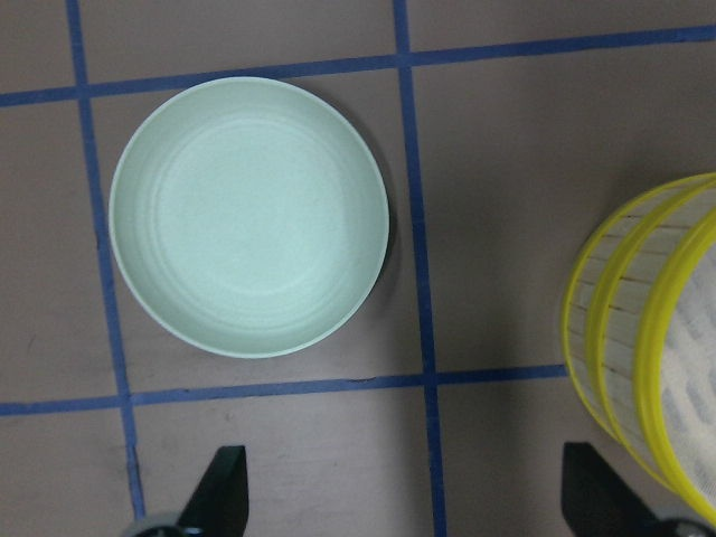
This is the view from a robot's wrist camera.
- How far is it, along the gripper's heading, from the fingertips to the plate seen at (250, 201), in centimeters? Number only.
= 23.9
- To center the gripper on the plate seen at (250, 201), go left or right?
= left
- How far is the plate seen at (250, 201) displaced vertically from the end effector's aim, in the end effector frame, in centimeters? Number only. Count up as positive.
= +8.4
